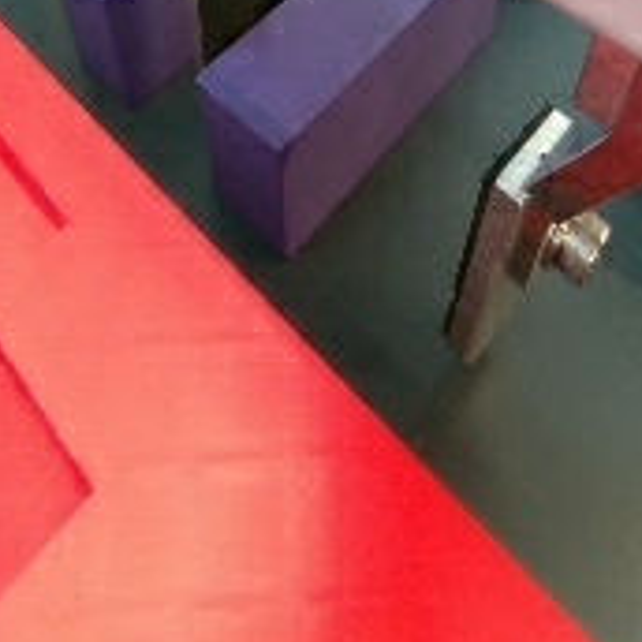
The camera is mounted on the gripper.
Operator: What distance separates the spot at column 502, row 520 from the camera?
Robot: 12.5 centimeters
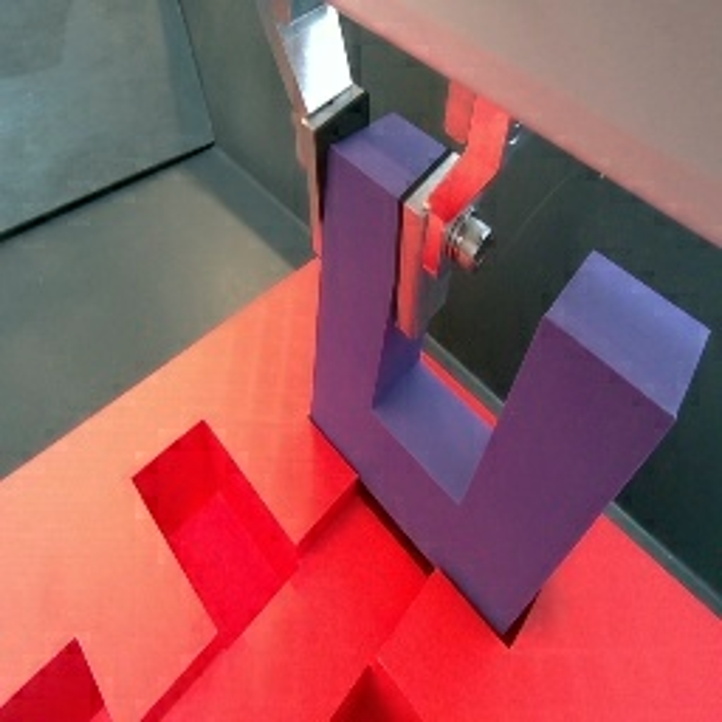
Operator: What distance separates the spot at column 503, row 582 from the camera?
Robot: 14.5 centimeters
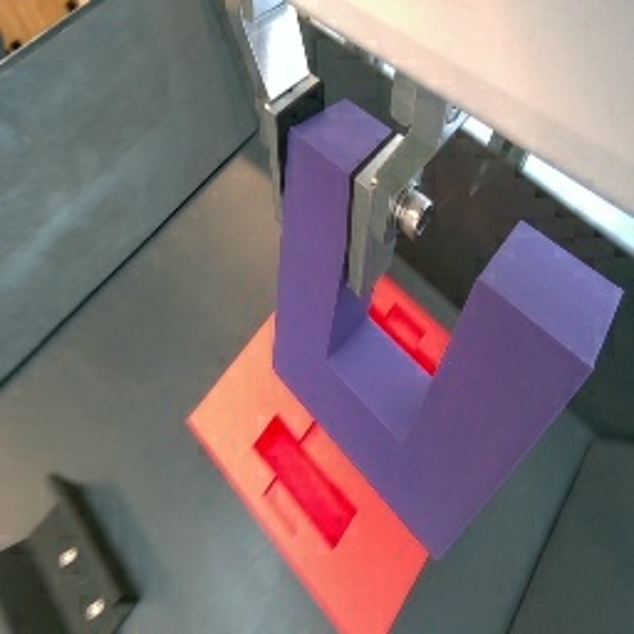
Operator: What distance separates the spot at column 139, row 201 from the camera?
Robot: 51.9 centimeters
